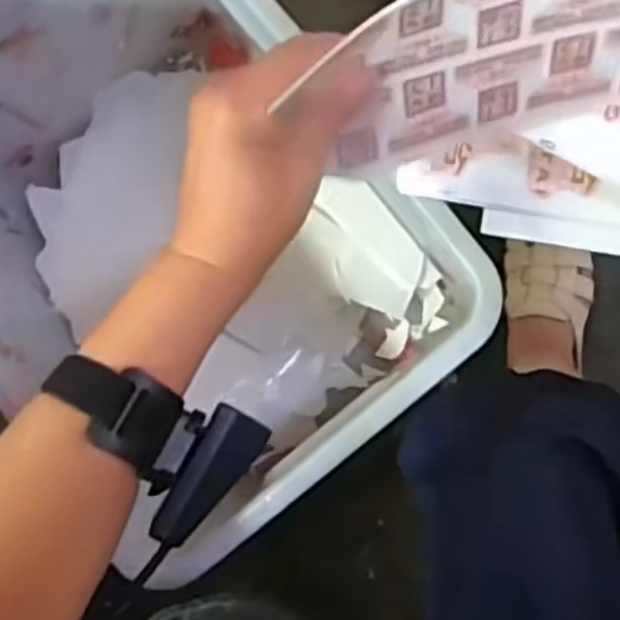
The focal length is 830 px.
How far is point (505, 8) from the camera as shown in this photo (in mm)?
394

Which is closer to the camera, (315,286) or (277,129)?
(277,129)

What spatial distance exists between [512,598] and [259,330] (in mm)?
575

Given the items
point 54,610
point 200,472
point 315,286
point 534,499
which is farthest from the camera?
point 315,286

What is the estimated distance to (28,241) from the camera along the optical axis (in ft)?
3.37

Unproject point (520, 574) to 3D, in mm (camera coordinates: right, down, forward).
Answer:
(115, 145, 447)

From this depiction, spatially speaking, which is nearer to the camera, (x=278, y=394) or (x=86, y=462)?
(x=86, y=462)

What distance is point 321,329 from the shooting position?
1.00m

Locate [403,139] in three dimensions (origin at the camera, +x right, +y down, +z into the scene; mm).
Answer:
(51, -91, 444)

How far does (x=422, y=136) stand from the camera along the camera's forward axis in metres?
0.45

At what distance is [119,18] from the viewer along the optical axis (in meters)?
0.96

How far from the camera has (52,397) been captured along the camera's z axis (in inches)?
14.38

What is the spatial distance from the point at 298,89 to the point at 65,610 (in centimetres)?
24.2

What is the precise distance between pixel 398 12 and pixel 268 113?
3.16 inches

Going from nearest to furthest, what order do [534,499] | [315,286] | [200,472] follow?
[200,472] → [534,499] → [315,286]

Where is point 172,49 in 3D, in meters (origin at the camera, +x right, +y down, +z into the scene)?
(-0.167, -0.320, 1.036)

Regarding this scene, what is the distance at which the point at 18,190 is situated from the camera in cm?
107.2

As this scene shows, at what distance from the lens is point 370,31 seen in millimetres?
384

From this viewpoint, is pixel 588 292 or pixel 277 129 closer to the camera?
pixel 277 129

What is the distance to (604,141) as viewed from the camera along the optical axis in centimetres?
47.9

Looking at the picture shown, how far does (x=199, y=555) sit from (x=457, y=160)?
1.371 feet

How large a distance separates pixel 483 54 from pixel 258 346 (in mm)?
610

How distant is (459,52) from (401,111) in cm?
4.1
